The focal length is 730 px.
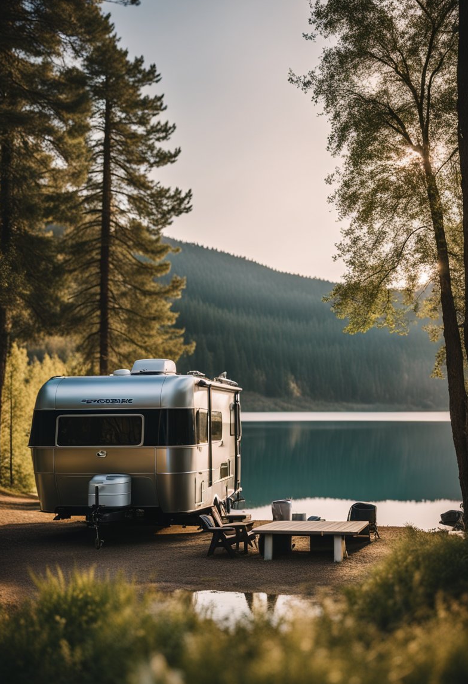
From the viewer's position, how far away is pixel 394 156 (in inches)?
545

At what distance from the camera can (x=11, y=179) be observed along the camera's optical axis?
765 inches

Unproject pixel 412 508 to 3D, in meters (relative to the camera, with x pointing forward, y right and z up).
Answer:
(29.25, 7.16, -6.66)

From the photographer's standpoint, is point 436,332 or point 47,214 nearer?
point 436,332

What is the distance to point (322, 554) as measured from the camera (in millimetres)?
11400

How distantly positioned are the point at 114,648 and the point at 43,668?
25.1 inches

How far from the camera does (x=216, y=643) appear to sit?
3.98 m

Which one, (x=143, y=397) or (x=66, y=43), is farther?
(x=66, y=43)

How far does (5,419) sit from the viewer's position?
80.9 feet

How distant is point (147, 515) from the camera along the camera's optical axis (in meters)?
12.3

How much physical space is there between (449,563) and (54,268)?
1607cm

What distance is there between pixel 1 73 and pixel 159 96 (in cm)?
673

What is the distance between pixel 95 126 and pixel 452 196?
1259 cm

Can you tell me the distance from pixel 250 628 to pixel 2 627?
2087 millimetres

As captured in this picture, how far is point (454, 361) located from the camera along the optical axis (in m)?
12.7

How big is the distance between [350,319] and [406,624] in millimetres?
10167

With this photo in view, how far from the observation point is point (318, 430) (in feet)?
260

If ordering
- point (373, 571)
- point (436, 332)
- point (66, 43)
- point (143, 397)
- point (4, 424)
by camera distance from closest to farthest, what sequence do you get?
point (373, 571)
point (143, 397)
point (436, 332)
point (66, 43)
point (4, 424)

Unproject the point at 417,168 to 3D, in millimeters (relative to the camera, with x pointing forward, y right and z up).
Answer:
(13635, 3427, 3237)

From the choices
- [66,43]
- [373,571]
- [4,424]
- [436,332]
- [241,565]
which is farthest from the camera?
[4,424]

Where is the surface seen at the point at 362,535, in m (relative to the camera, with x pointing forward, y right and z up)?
(12.77, 2.25, -3.39)

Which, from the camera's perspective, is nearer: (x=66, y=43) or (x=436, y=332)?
(x=436, y=332)

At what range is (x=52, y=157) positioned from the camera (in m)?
21.0
